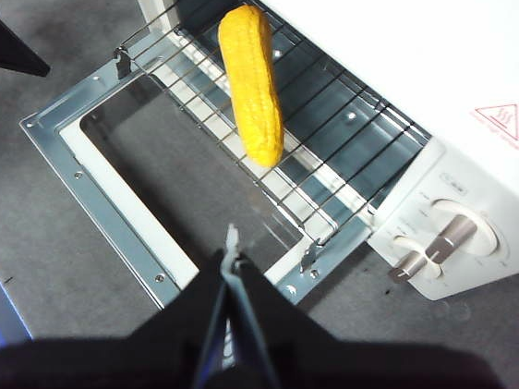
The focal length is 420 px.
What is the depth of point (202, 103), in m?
0.395
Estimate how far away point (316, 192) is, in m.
0.345
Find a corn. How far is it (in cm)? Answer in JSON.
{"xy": [253, 83], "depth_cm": 30.0}
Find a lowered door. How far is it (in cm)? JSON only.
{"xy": [95, 190], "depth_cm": 35.6}
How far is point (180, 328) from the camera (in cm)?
8.2
